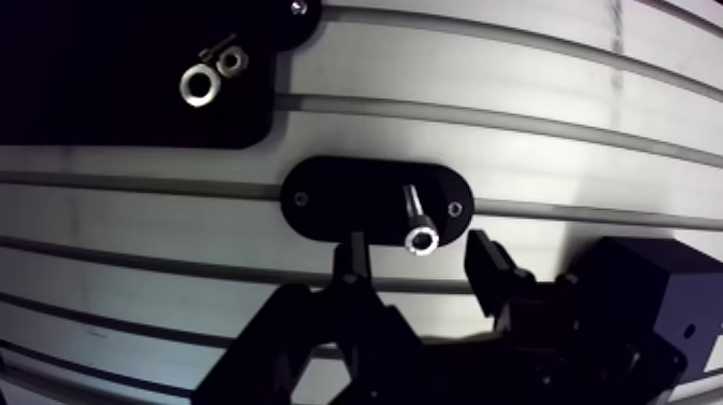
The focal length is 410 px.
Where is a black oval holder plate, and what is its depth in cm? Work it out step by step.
Position in the image: (342, 194)
Endpoints: (281, 196), (473, 208)
Size in the image = sqrt((473 - 281)^2 + (208 - 196)^2) = 192 px
Real size ≈ 10.3 cm
Distance from the camera = focal length * real size / size in the image = 410 * 10.3 / 192 = 22.0 cm
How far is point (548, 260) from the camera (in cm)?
23.6
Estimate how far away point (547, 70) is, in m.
0.209
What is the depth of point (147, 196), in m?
0.227
